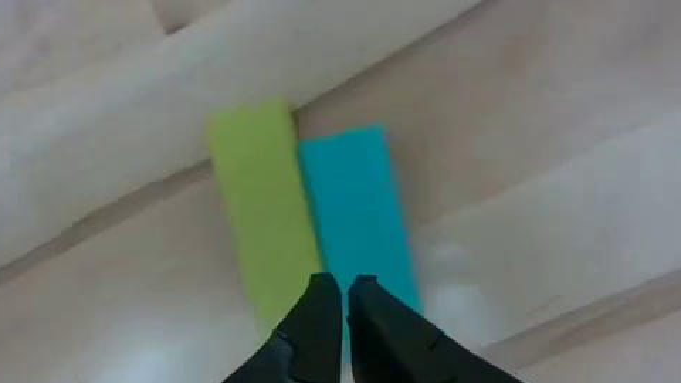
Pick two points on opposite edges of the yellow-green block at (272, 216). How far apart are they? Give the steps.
Real size: about 2.2 cm
Edge pixels: (232, 225), (307, 209)
Size in pixels = sqrt((307 - 232)^2 + (225 - 209)^2) = 77 px
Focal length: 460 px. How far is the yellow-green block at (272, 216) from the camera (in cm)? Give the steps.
Depth = focal length * real size / size in pixels = 460 * 2.2 / 77 = 13.1 cm
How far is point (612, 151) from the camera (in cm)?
13.4
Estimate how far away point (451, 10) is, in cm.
13.3
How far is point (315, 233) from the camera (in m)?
0.133
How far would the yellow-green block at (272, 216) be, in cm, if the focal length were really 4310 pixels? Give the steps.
Depth = focal length * real size / size in pixels = 4310 * 2.2 / 77 = 123.1 cm
